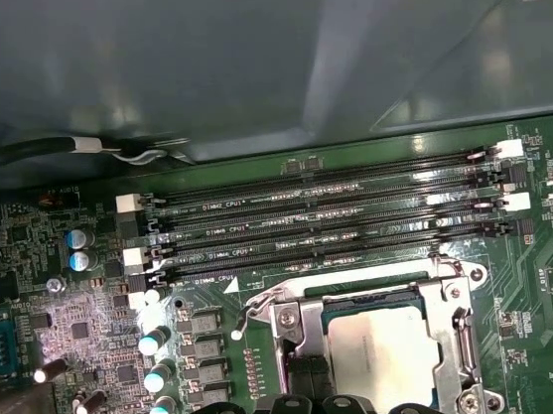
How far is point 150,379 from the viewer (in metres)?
0.155

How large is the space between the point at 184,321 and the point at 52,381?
0.062 m

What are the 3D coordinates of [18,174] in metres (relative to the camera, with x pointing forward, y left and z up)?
(0.138, 0.090, 0.011)

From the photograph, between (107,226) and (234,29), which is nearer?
(234,29)

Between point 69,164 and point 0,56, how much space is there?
7.5 centimetres

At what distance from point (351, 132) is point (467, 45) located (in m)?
0.071

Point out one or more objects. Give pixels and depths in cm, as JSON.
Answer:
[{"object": "retention lever", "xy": [255, 310], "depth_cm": 16.4}, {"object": "case wall", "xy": [267, 68], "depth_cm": 8.8}]

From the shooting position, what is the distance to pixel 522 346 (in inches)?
6.44

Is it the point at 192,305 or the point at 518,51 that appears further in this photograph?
the point at 192,305

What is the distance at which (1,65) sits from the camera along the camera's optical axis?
72mm

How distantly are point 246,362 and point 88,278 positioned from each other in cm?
7.5

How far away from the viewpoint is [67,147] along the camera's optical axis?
118 millimetres

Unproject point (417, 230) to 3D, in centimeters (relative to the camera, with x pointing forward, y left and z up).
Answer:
(16.4, -5.9, -1.0)

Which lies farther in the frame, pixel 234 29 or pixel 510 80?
pixel 510 80

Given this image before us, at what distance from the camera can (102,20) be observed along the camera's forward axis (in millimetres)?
63

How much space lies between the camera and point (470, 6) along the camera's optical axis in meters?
0.067

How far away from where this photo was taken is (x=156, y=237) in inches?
6.12

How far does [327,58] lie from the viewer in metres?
0.085
